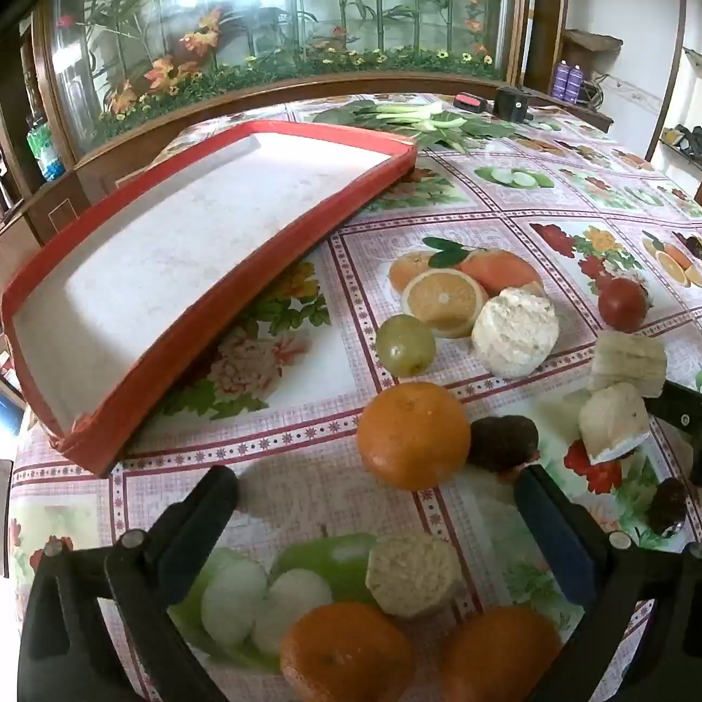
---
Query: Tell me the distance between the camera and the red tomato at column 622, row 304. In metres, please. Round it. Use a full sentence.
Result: Along the camera's viewing axis, the red tomato at column 622, row 304 is 0.14m out.
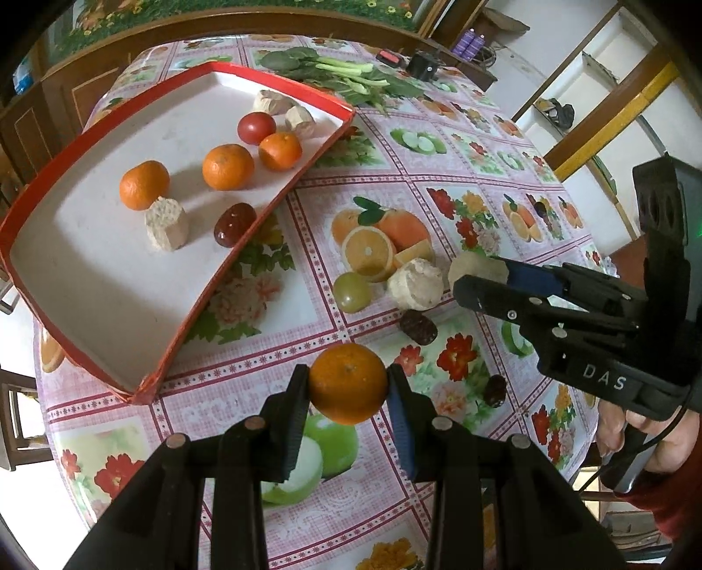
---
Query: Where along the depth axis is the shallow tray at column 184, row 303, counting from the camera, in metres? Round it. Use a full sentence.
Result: In this image, the depth of the shallow tray at column 184, row 303 is roughly 0.13m.
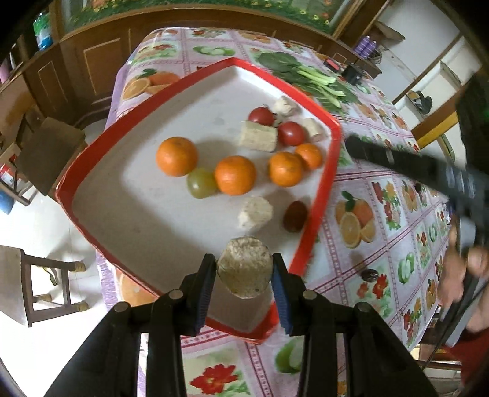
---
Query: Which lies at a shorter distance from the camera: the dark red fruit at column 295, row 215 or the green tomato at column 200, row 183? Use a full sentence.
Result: Between the dark red fruit at column 295, row 215 and the green tomato at column 200, row 183, the lens is nearest to the green tomato.
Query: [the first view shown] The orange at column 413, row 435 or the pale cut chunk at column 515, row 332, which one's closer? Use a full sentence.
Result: In the comparison between the pale cut chunk at column 515, row 332 and the orange at column 413, row 435, the closer to the camera is the orange.
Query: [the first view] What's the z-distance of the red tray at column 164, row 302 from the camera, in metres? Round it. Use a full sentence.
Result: The red tray at column 164, row 302 has a depth from the camera of 0.14m.
